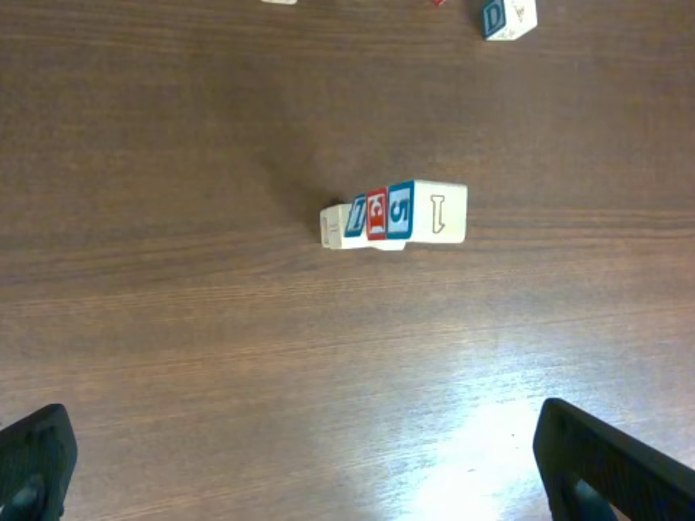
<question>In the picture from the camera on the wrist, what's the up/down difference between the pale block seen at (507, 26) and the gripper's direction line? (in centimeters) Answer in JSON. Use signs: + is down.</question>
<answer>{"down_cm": -7.7}</answer>
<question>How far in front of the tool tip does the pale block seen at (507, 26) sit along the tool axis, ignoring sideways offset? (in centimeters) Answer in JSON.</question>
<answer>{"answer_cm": 36.2}</answer>
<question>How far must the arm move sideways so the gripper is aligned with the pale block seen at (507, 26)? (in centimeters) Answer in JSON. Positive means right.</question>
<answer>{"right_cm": 16.5}</answer>
